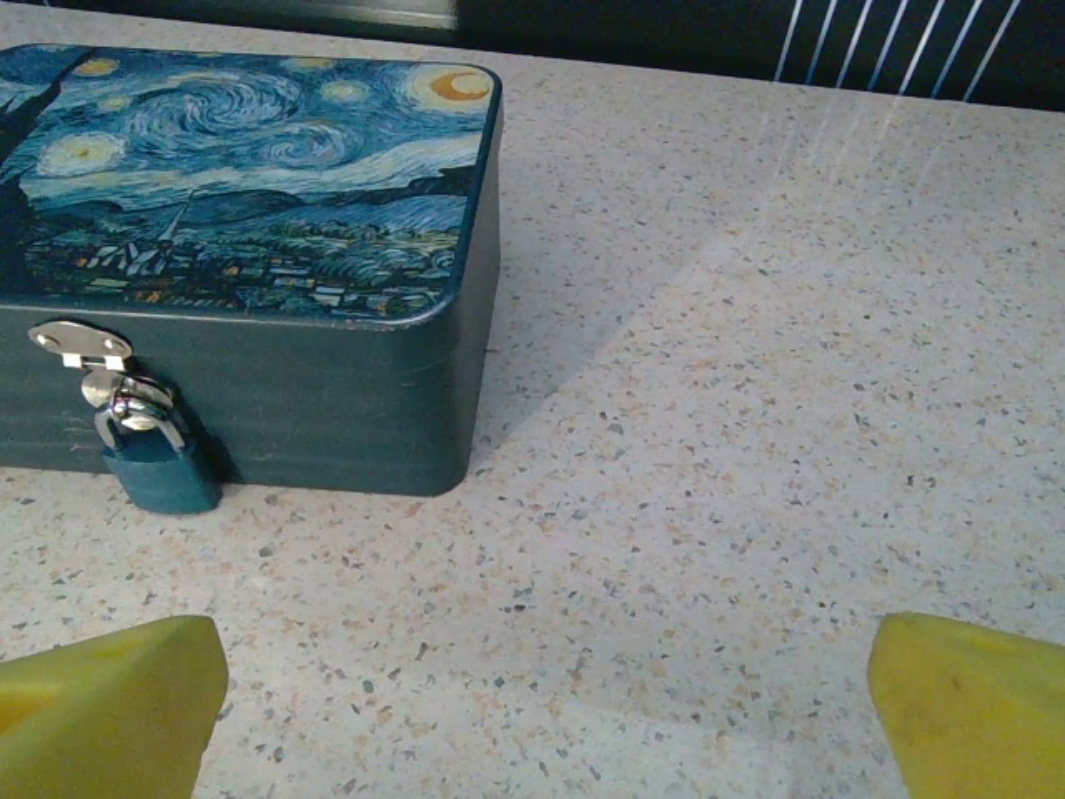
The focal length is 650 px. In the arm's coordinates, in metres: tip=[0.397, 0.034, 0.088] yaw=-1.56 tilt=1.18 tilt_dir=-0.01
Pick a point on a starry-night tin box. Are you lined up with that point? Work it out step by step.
Starry-night tin box: pixel (275, 223)
Spot straight below the gripper: (531, 774)
Gap right in the image ≈ -0.066 m
Gap up in the image ≈ 0.106 m
Image right, in the arm's axes = (cos(yaw), sin(yaw)) = (cos(-1.56), sin(-1.56)) = (0.011, -1.000)
Image up, in the arm's axes = (-sin(yaw), cos(yaw)) = (1.000, 0.011)
Move = gap right × image right + gap up × image up = -0.066 × (0.011, -1.000) + 0.106 × (1.000, 0.011) = (0.105, 0.067) m
New position = tip + move = (0.397, 0.034) + (0.105, 0.067) = (0.502, 0.101) m
Distance to move = √(0.105² + 0.067²) = 0.125 m
Lined up (within 0.02 m)? 0.125 ≥ 0.02, so no
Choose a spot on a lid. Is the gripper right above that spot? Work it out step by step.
Lid: pixel (197, 183)
Spot straight below the gripper: (531, 774)
Gap right in the image ≈ -0.092 m
Gap up in the image ≈ 0.124 m
Image right, in the arm's axes = (cos(yaw), sin(yaw)) = (cos(-1.56), sin(-1.56)) = (0.011, -1.000)
Image up, in the arm's axes = (-sin(yaw), cos(yaw)) = (1.000, 0.011)
Move = gap right × image right + gap up × image up = -0.092 × (0.011, -1.000) + 0.124 × (1.000, 0.011) = (0.123, 0.093) m
New position = tip + move = (0.397, 0.034) + (0.123, 0.093) = (0.520, 0.127) m
Distance to move = √(0.123² + 0.093²) = 0.154 m
Lined up (within 0.02 m)? 0.154 ≥ 0.02, so no
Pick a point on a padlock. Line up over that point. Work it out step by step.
Padlock: pixel (160, 466)
Spot straight below the gripper: (531, 774)
Gap right in the image ≈ -0.102 m
Gap up in the image ≈ 0.069 m
Image right, in the arm's axes = (cos(yaw), sin(yaw)) = (cos(-1.56), sin(-1.56)) = (0.011, -1.000)
Image up, in the arm's axes = (-sin(yaw), cos(yaw)) = (1.000, 0.011)
Move = gap right × image right + gap up × image up = -0.102 × (0.011, -1.000) + 0.069 × (1.000, 0.011) = (0.068, 0.103) m
New position = tip + move = (0.397, 0.034) + (0.068, 0.103) = (0.465, 0.137) m
Distance to move = √(0.068² + 0.103²) = 0.123 m
Lined up before the move (within 0.02 m)? 0.123 ≥ 0.02, so no
